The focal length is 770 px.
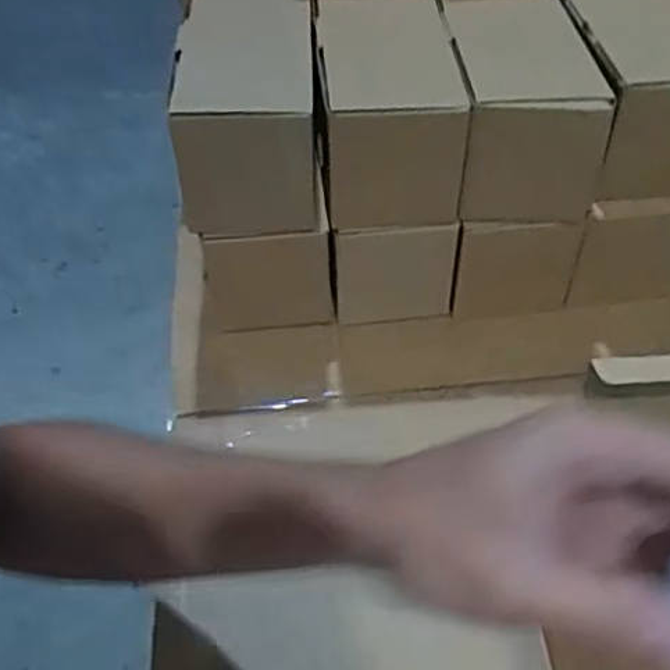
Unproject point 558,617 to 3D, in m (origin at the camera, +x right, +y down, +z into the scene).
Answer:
(0.067, 0.085, 0.233)

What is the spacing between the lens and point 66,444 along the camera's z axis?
38.8 centimetres

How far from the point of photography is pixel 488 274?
598 millimetres

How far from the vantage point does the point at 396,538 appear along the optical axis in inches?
10.02

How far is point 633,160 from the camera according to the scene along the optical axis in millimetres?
553

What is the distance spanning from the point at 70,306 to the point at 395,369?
126.2 centimetres

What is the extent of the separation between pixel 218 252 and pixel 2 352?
1389 mm

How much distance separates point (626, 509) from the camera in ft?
0.847

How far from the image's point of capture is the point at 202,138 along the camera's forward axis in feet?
1.581

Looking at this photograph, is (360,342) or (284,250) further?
(360,342)

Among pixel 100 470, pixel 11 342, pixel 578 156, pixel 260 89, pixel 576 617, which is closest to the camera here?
pixel 576 617

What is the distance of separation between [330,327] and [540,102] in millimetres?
237

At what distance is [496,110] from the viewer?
48.9 centimetres

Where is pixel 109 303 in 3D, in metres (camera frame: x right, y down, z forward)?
(-0.493, -0.069, 1.706)

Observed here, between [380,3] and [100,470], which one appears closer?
[100,470]

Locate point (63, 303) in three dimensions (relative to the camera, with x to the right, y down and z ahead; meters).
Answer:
(-0.610, -0.071, 1.758)

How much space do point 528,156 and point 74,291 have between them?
1.457m

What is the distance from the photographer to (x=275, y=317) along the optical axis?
61.0 centimetres

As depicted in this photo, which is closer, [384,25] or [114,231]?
[384,25]

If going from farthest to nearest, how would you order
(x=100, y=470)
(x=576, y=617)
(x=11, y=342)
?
(x=11, y=342) > (x=100, y=470) > (x=576, y=617)

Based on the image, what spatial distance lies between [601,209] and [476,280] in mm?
106

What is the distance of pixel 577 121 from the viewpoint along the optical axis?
1.649ft

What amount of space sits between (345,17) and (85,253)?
1329mm
